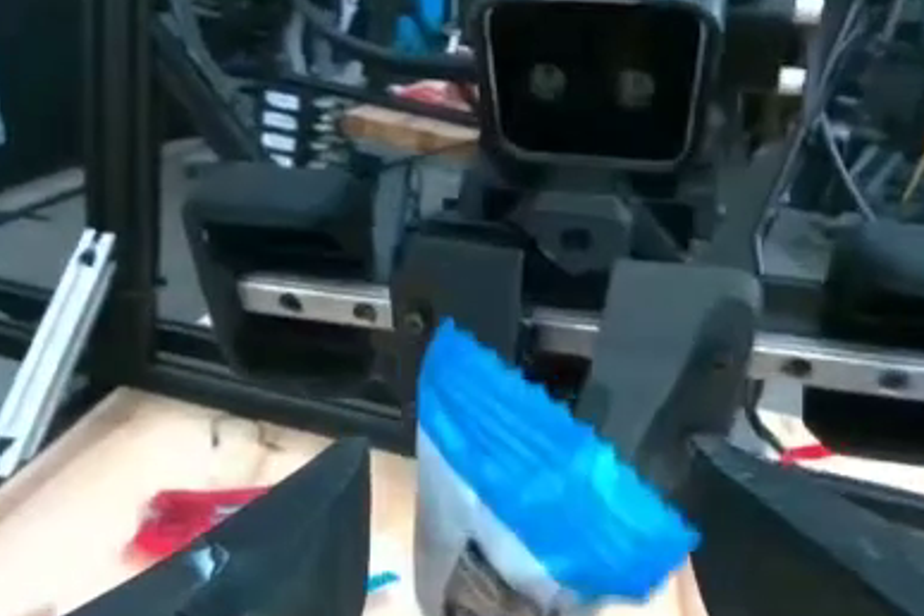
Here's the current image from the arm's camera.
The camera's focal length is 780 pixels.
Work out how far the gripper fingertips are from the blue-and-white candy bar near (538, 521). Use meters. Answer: 0.020 m
